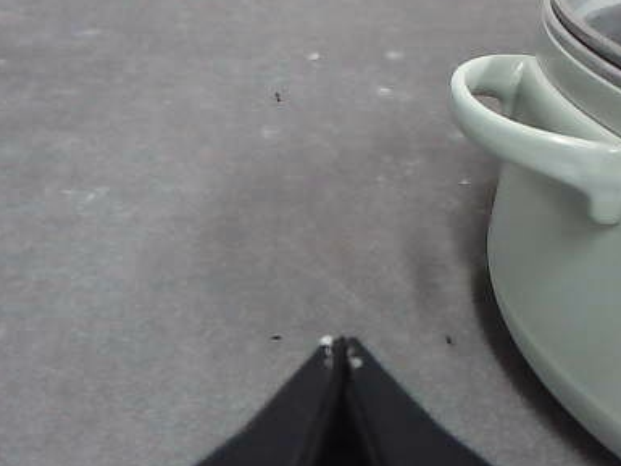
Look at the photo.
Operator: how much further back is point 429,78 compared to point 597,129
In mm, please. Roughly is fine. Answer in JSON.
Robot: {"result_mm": 332}
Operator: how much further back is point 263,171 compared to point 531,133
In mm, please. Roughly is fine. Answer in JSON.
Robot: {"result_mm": 221}
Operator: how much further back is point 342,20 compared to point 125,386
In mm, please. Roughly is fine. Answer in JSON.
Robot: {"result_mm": 362}
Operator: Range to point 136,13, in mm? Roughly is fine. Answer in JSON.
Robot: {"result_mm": 656}
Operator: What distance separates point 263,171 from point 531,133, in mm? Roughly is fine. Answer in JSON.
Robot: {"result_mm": 238}
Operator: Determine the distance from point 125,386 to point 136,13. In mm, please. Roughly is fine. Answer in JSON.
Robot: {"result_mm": 459}
